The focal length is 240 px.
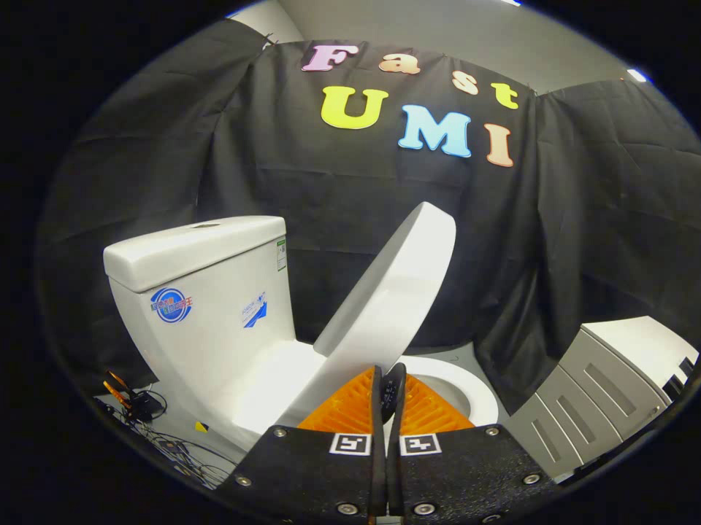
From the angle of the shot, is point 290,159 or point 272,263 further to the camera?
point 290,159

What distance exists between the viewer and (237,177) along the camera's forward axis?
927 mm

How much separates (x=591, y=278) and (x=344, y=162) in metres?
1.18

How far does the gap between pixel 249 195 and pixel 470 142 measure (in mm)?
1067

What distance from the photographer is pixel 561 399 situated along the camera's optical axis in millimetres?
261

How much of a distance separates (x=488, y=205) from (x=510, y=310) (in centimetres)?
59.2

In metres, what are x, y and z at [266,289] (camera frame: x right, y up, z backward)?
(-0.136, -0.048, -0.364)

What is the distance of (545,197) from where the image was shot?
80.1 cm

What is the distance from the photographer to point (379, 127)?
36.47 inches

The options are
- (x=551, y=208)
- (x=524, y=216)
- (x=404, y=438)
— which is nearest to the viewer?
(x=404, y=438)

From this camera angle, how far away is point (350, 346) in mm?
134

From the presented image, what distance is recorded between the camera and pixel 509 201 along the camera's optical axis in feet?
3.14

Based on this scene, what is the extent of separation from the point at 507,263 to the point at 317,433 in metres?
1.21

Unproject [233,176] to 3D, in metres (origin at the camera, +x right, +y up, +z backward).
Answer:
(-0.541, 0.441, -0.921)

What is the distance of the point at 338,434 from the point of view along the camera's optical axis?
6.7 centimetres

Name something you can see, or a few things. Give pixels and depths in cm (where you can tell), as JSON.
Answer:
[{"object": "toilet lid", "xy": [388, 292]}, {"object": "cistern", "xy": [198, 284], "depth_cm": 22.6}, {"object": "seat", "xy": [461, 383]}, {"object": "grey cabinet", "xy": [591, 390]}]

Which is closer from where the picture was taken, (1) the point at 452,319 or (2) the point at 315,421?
(2) the point at 315,421

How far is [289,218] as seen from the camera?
974 millimetres
